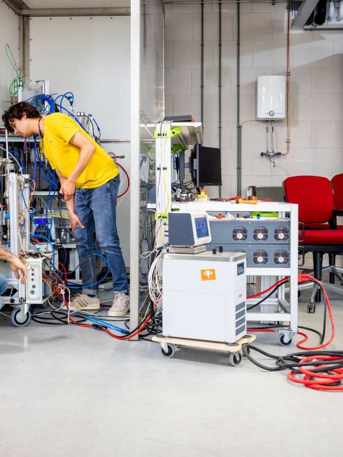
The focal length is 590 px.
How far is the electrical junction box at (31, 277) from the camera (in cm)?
359.8
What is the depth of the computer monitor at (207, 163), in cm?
420.7
